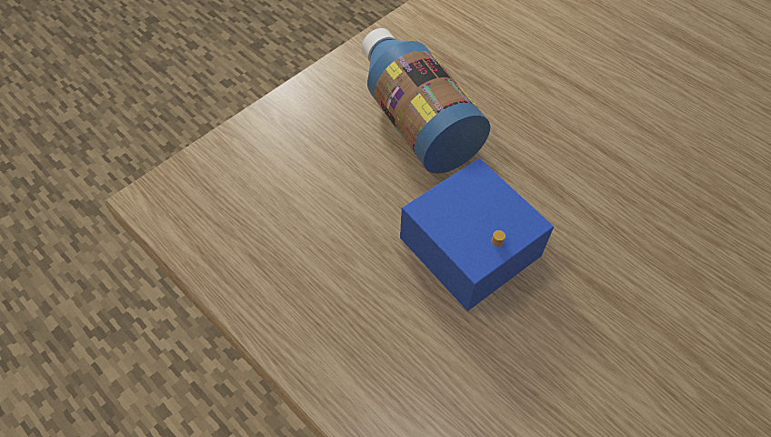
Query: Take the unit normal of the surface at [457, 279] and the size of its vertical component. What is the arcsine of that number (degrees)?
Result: approx. 0°
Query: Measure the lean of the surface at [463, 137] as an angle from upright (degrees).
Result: approx. 0°
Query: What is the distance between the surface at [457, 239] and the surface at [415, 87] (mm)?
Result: approx. 133 mm
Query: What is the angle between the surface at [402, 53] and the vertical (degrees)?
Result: approx. 83°
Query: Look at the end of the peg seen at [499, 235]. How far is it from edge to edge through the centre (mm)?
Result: approx. 8 mm
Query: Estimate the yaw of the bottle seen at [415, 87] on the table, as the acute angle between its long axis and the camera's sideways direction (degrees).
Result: approx. 61°
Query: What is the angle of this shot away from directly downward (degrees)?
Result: approx. 33°
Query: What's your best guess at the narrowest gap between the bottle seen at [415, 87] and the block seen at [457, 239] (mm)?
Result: approx. 25 mm
